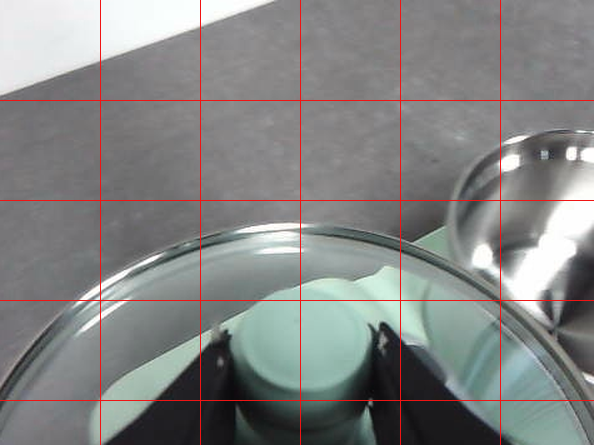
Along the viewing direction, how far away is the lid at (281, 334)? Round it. 11 cm
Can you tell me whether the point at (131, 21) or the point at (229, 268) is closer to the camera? the point at (229, 268)
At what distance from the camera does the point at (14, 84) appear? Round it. 55 cm
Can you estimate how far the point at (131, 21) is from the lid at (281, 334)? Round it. 54 cm
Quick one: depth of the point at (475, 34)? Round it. 60 cm
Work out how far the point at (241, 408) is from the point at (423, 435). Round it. 4 cm
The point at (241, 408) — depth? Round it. 11 cm
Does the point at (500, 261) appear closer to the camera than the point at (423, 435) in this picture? no
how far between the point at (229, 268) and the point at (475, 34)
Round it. 51 cm
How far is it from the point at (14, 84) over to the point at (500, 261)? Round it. 47 cm
